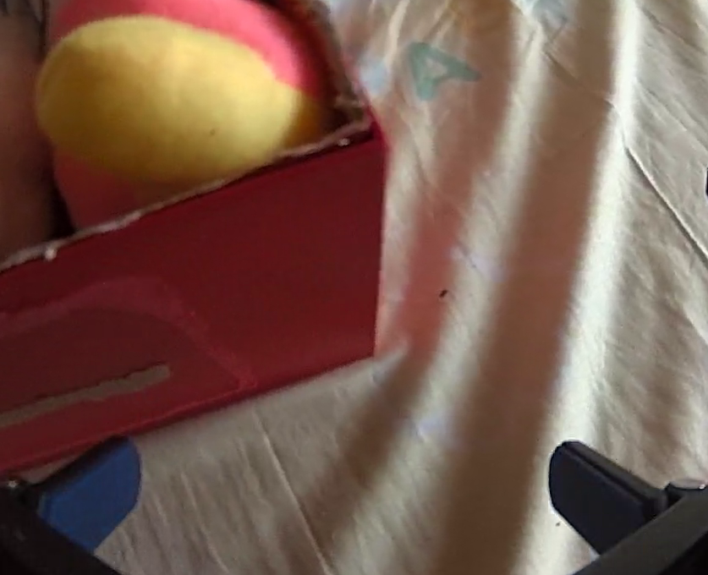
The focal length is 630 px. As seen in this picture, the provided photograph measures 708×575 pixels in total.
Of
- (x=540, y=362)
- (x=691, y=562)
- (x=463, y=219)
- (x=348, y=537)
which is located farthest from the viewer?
(x=463, y=219)

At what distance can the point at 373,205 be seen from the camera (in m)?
0.14

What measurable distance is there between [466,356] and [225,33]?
0.15 m

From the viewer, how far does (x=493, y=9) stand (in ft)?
1.04

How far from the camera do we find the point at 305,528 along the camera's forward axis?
0.21 meters

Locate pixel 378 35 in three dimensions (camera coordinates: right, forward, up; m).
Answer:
(0.013, 0.308, 0.130)

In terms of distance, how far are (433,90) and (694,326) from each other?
0.16m

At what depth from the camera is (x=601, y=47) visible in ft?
1.00

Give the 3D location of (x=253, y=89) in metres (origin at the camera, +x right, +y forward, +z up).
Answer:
(-0.019, 0.117, 0.038)

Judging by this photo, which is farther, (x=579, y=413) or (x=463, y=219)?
(x=463, y=219)

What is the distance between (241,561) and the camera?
0.20 m

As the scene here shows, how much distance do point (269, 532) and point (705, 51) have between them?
1.118 ft

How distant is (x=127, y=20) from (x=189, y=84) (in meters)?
0.02

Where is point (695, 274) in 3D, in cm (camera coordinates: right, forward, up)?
(15.1, 24.9, 0.6)

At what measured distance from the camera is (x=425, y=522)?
0.684 ft

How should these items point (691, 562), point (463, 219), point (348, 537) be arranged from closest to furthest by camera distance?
1. point (691, 562)
2. point (348, 537)
3. point (463, 219)

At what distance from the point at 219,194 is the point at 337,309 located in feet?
0.24

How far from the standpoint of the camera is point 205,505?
212mm

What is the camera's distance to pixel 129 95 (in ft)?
0.34

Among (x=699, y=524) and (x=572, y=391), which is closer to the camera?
(x=699, y=524)

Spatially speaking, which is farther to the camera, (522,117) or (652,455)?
(522,117)

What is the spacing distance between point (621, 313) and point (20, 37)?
9.53 inches

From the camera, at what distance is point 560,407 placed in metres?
0.22
